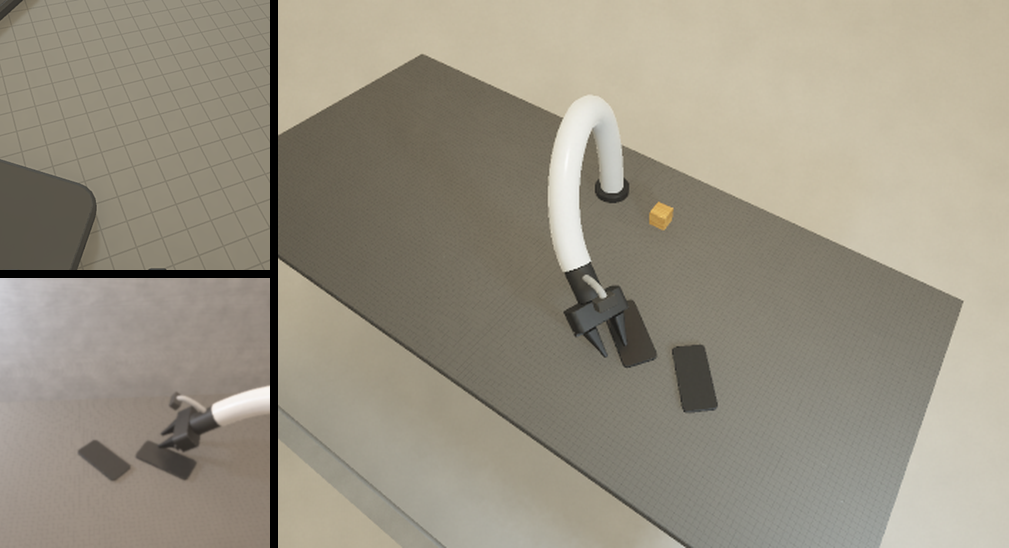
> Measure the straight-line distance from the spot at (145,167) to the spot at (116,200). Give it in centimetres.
2.1
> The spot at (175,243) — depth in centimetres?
15.1
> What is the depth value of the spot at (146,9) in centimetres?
22.1
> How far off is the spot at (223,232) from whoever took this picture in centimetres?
15.5
